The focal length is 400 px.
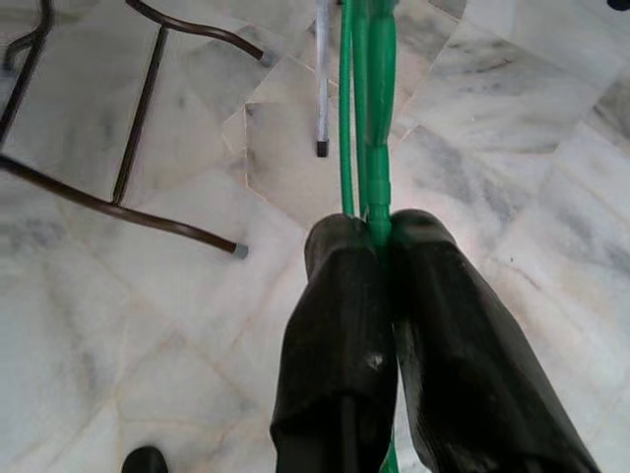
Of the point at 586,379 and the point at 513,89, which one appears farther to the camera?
the point at 513,89

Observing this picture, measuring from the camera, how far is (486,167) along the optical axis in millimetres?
799

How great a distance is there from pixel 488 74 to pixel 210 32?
2.001 feet

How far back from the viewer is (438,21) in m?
0.942

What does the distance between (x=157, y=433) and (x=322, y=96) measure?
640 mm

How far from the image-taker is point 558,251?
72.8 centimetres

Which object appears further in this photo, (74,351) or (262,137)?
(262,137)

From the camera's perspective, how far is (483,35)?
92.1 centimetres

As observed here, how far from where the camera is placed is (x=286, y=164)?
0.811 meters

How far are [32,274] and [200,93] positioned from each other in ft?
1.622

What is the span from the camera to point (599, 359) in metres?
0.660

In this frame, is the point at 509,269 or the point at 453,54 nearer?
the point at 509,269

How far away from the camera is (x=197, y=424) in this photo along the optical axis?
2.105 feet

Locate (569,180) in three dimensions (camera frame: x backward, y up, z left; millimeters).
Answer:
(-783, 102, -503)

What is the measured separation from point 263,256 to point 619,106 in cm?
81.2

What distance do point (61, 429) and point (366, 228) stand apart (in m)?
0.771

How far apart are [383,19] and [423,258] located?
44 millimetres

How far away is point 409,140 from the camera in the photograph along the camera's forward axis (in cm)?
82.5

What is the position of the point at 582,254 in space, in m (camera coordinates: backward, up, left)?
(-0.725, -0.041, -0.489)

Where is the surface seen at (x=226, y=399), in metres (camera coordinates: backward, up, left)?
(-0.653, -0.274, 0.145)

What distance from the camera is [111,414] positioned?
651 millimetres
